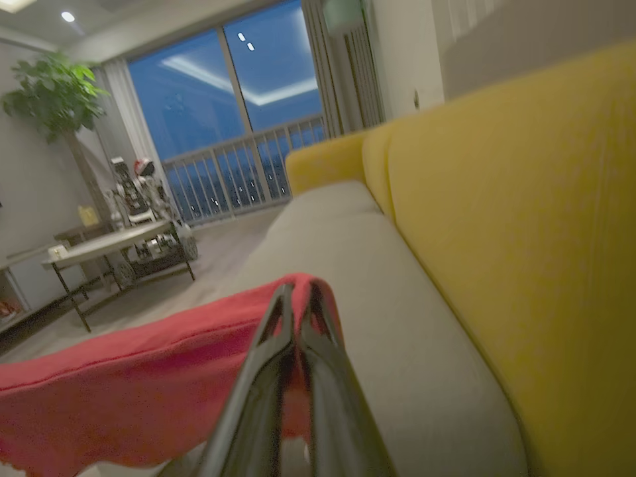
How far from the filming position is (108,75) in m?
2.95

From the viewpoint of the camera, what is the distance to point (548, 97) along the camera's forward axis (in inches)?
12.72

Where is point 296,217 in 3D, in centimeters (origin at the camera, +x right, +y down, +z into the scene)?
(-10.1, -9.9, 158.5)

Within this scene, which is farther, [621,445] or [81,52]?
[81,52]

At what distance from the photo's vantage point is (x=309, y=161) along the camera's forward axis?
91.28 inches

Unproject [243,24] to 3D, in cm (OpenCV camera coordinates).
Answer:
(-66.4, -192.6, 288.8)

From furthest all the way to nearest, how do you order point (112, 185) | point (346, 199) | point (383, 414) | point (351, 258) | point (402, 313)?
point (112, 185) > point (346, 199) > point (351, 258) > point (402, 313) > point (383, 414)

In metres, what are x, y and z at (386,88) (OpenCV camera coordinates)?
(0.505, -1.100, 2.449)

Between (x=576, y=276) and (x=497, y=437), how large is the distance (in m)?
0.22

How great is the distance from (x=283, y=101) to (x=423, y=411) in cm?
310.7

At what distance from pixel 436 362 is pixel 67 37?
11.837ft

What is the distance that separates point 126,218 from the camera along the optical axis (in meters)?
2.37

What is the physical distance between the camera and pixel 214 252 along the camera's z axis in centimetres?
266.7

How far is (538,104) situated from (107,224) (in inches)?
116.15

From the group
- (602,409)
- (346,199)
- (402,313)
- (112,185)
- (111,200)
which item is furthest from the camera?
(112,185)

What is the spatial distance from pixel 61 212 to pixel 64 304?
0.73m

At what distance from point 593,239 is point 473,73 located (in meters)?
1.00

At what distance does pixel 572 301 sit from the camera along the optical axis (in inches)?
11.29

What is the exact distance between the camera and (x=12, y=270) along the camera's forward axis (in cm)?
178.8

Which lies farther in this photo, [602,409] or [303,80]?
[303,80]

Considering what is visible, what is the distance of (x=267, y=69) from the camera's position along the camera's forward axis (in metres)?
3.01

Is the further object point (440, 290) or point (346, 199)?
point (346, 199)

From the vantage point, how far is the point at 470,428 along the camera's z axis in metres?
0.39
